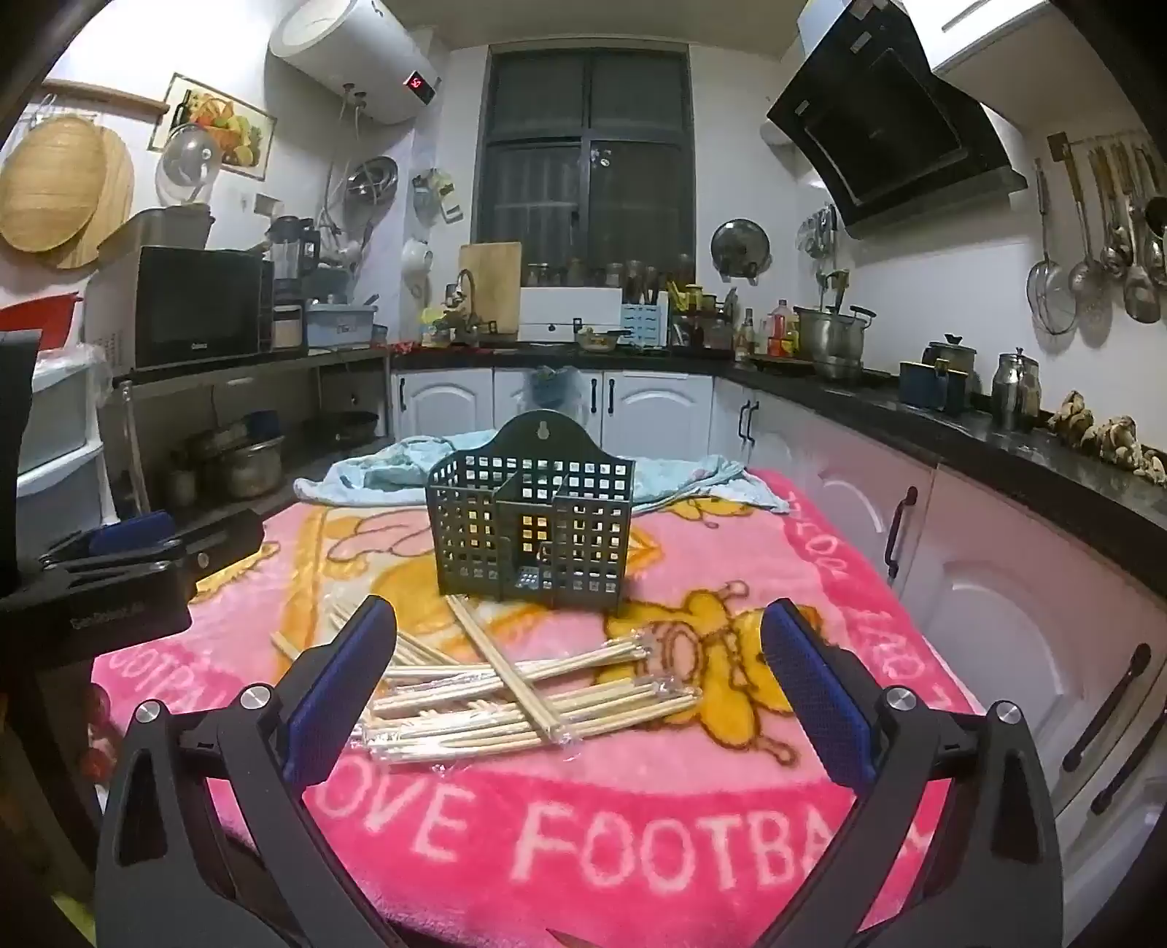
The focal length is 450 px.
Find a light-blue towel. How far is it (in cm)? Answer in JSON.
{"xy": [386, 478], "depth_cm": 65.7}
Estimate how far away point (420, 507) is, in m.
0.60
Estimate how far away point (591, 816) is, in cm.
18.8
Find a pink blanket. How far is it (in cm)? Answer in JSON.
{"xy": [683, 830], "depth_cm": 17.6}
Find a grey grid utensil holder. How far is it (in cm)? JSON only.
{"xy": [529, 511], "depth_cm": 36.4}
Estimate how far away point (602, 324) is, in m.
2.06
